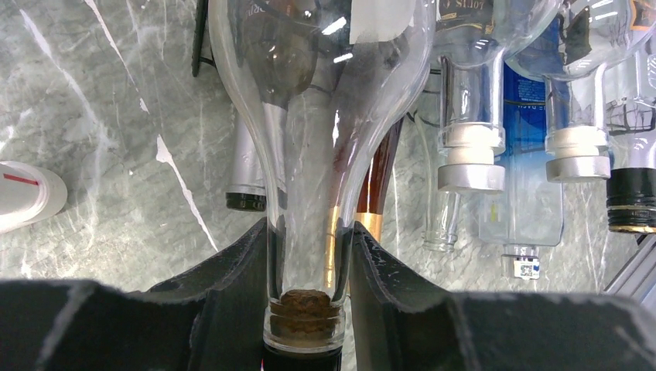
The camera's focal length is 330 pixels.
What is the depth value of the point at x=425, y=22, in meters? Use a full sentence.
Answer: The estimated depth of the point at x=425, y=22 from the camera is 0.134 m.
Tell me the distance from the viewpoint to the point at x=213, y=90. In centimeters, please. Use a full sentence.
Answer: The depth of the point at x=213, y=90 is 27.0 cm.
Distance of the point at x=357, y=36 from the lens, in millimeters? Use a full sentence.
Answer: Measured from the camera, the point at x=357, y=36 is 119 mm away.
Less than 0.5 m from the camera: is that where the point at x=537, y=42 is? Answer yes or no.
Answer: Yes.
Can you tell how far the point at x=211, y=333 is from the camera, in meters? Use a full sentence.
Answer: Looking through the camera, the point at x=211, y=333 is about 0.064 m away.
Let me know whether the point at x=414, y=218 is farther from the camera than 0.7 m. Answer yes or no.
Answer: No.
